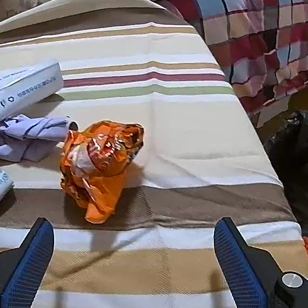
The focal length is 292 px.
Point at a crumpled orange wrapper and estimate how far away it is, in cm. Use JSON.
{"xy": [101, 166], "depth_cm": 13.8}
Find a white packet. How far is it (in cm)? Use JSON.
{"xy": [7, 101], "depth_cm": 19.9}
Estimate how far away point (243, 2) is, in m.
0.536
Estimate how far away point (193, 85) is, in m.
0.237
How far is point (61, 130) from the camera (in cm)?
17.6
